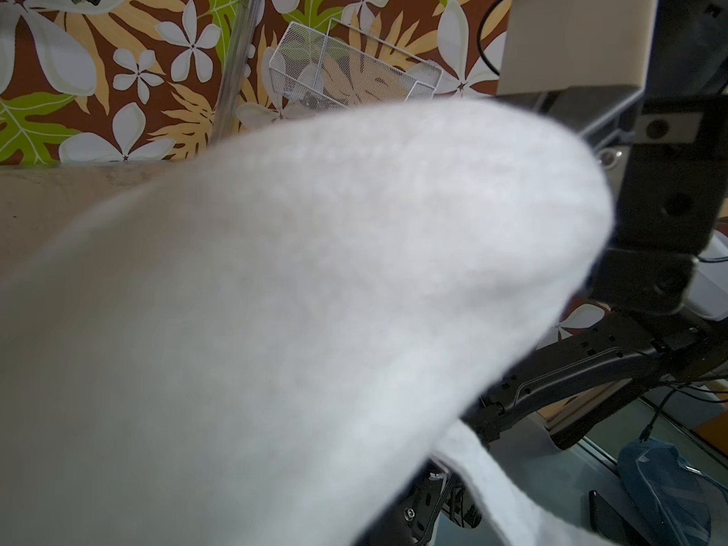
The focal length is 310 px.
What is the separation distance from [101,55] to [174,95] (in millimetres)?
152

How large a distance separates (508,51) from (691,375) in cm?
40.9

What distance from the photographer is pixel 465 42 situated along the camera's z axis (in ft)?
1.73

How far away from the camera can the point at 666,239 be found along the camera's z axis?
0.11 meters

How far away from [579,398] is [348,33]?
0.82 meters

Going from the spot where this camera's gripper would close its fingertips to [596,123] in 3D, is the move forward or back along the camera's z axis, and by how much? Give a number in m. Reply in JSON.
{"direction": "back", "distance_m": 0.017}

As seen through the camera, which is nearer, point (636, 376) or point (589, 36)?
point (589, 36)

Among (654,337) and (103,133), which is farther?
(103,133)

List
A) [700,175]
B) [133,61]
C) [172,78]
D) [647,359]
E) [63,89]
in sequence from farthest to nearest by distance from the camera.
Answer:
[172,78], [133,61], [63,89], [647,359], [700,175]

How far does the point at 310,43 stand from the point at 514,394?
0.69 m

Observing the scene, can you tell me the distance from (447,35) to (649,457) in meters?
0.84

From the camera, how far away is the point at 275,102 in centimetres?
72.5

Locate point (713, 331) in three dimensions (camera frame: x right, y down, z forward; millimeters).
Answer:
(354, 56, 325)

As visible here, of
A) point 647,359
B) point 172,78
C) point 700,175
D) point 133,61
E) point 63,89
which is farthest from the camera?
point 172,78

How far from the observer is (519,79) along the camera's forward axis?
0.13m

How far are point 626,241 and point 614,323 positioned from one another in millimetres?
353

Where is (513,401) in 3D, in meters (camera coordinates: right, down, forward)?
(0.173, 0.140, 0.366)

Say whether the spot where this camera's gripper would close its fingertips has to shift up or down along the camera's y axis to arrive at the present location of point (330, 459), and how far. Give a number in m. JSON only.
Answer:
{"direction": "up", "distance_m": 0.022}

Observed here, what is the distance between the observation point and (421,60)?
1.854ft

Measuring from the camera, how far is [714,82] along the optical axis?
0.14m

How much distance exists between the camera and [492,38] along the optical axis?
1.675ft

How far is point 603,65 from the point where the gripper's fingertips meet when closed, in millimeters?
152

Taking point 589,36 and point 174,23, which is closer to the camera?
point 589,36

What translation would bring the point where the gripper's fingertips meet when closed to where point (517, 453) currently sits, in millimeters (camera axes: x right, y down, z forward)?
(274, 250, 461)

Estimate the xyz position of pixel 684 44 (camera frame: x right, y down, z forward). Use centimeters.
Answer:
(14.5, -9.7, 14.2)

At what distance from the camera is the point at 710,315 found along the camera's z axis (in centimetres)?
30.2

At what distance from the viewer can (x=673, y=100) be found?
106 millimetres
